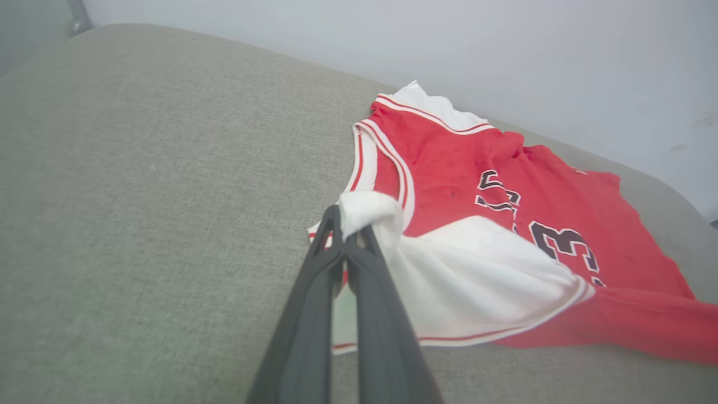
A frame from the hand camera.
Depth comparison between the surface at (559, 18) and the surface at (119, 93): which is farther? surface at (559, 18)
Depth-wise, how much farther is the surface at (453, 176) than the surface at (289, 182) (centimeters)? 5
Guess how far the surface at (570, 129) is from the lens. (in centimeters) 65
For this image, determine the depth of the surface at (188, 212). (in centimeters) 20
